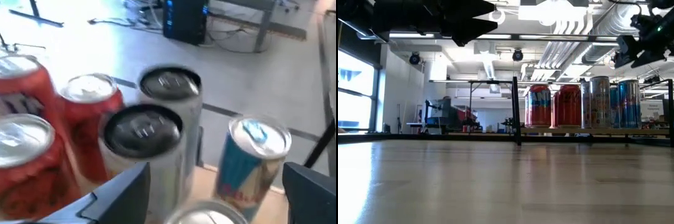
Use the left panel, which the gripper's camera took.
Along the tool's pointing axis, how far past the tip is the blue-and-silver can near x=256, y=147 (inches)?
3.1 inches ahead.
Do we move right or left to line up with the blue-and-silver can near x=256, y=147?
Easy: right.
